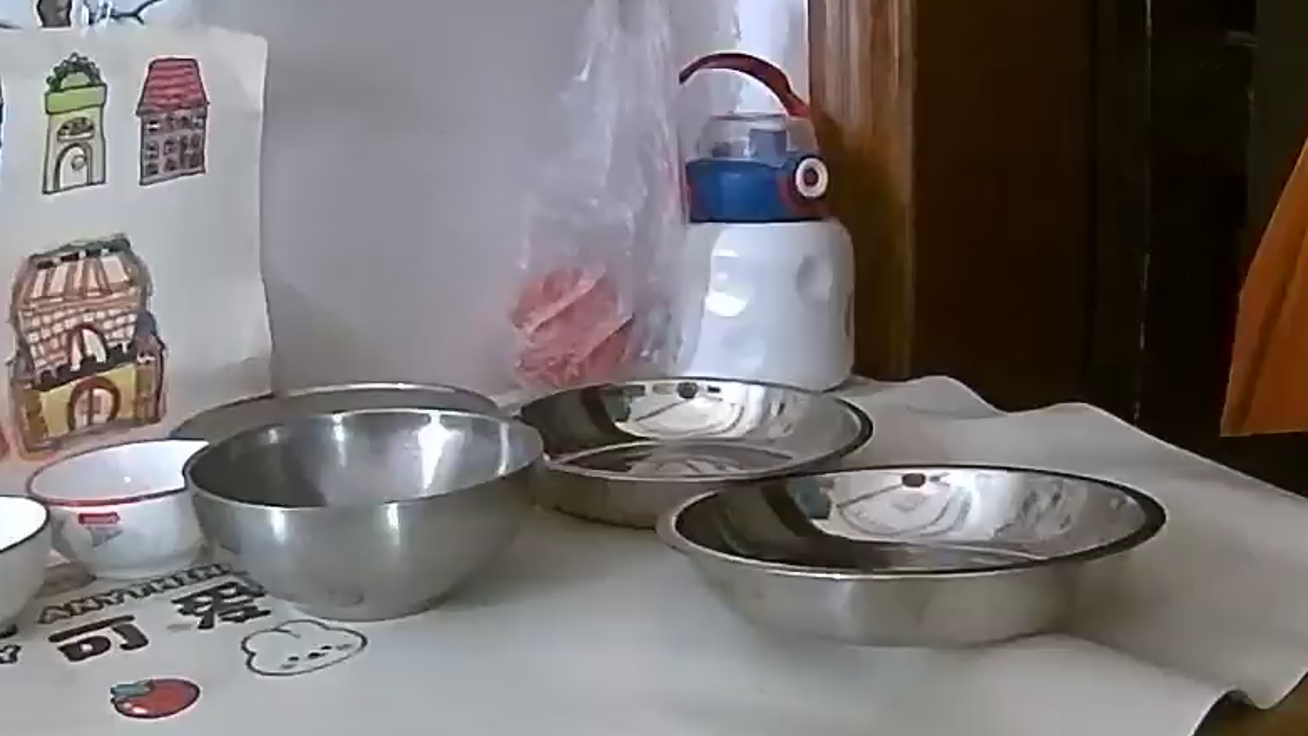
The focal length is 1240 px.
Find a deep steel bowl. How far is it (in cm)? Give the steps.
Pixel: (377, 509)
Edge pixels: (198, 514), (522, 514)
Size in pixels = 522 - 198 = 324 px
Real size: about 10.9 cm
Distance = focal length * real size / size in pixels = 1240 * 10.9 / 324 = 41.7 cm
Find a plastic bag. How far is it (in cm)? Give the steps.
Pixel: (599, 221)
Edge pixels: (546, 148), (679, 164)
Size in pixels = sqrt((679 - 546)^2 + (164 - 148)^2) = 134 px
Real size: about 7.4 cm
Distance = focal length * real size / size in pixels = 1240 * 7.4 / 134 = 68.5 cm
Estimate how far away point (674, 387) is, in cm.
61.0
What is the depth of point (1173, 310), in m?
0.90
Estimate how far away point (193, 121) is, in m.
0.58
